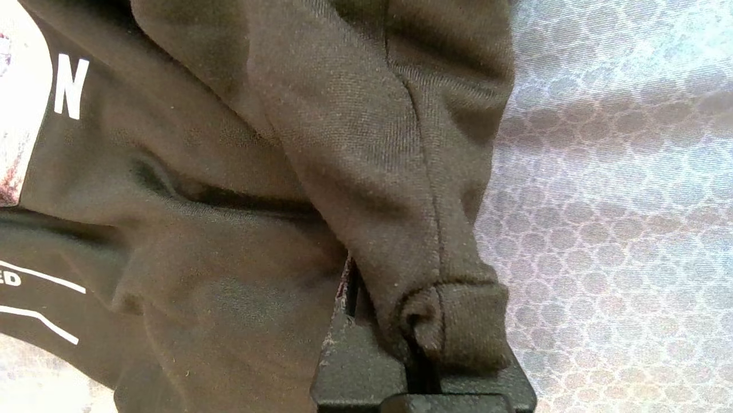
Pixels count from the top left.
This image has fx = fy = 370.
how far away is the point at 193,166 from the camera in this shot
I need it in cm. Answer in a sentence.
The depth is 13.5 cm.
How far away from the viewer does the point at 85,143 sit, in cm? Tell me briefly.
15.1 cm.
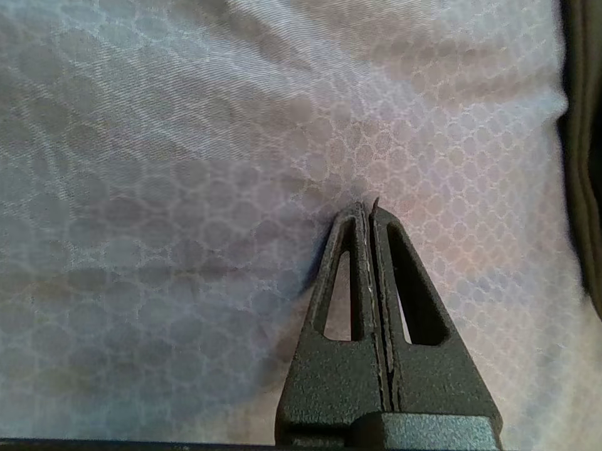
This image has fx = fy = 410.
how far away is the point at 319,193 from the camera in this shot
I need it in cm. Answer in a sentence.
The depth is 11.3 cm.
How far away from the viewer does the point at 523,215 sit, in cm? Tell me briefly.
16.7 cm.
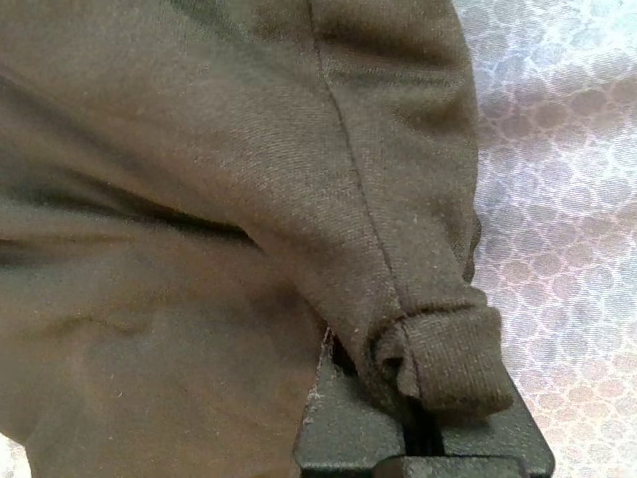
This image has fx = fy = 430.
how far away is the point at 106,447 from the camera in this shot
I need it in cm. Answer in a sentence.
The depth is 17.0 cm.
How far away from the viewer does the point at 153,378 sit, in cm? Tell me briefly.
15.4 cm.
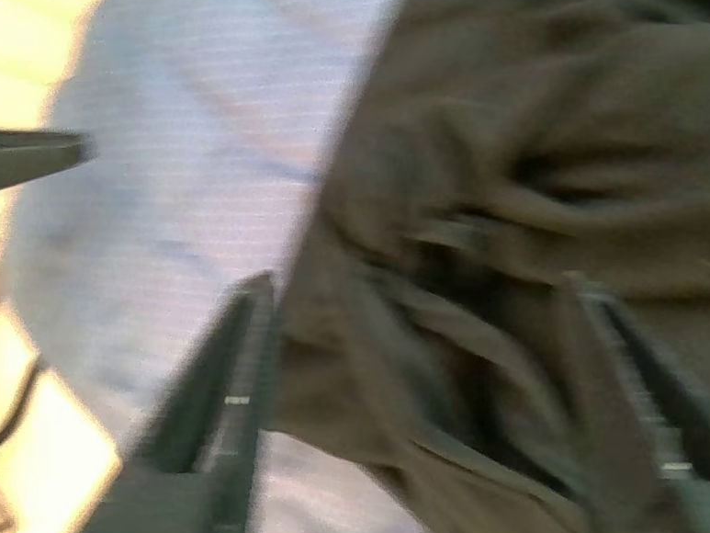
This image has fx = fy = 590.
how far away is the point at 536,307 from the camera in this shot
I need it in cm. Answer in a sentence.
The depth is 21.3 cm.
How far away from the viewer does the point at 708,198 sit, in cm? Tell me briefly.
17.3 cm.
